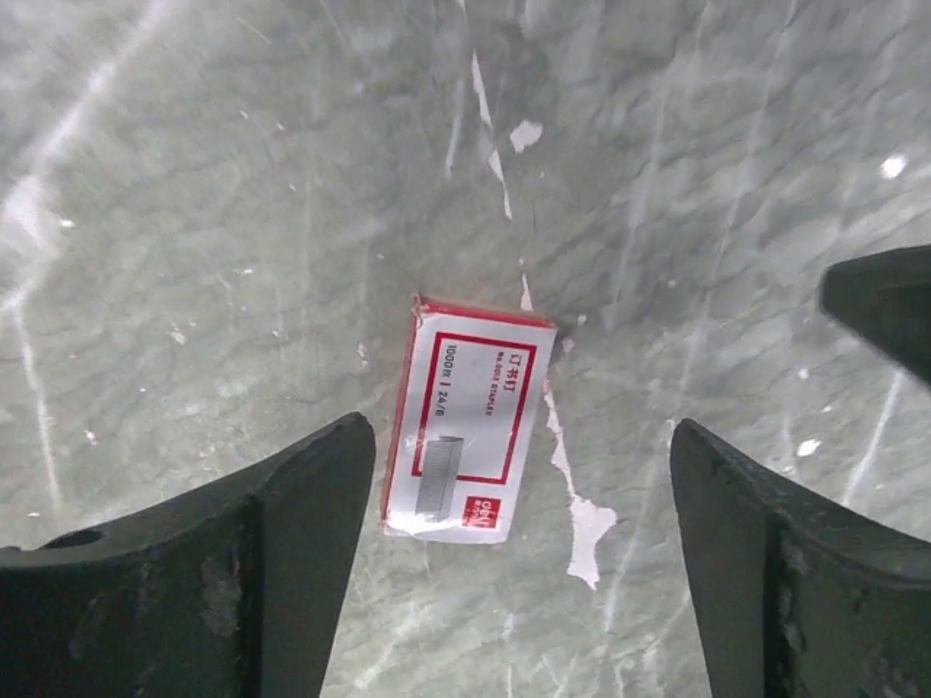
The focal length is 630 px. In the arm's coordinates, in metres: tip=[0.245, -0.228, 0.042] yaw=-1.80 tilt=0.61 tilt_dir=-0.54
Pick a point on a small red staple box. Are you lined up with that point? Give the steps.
Small red staple box: pixel (466, 419)
Where the gripper would land if it went straight down: (504, 389)
Gap right in the image ≈ -0.012 m
Gap up in the image ≈ -0.008 m
Image right, in the arm's axes = (cos(yaw), sin(yaw)) = (cos(-1.80), sin(-1.80)) = (-0.227, -0.974)
Image up, in the arm's axes = (-sin(yaw), cos(yaw)) = (0.974, -0.227)
Move = gap right × image right + gap up × image up = -0.012 × (-0.227, -0.974) + (-0.008) × (0.974, -0.227) = (-0.005, 0.014) m
Target = tip + move = (0.245, -0.228) + (-0.005, 0.014) = (0.240, -0.214) m
Distance to move = √((-0.005)² + 0.014²) = 0.015 m
Lined up (within 0.02 m)? 0.015 < 0.02, so yes
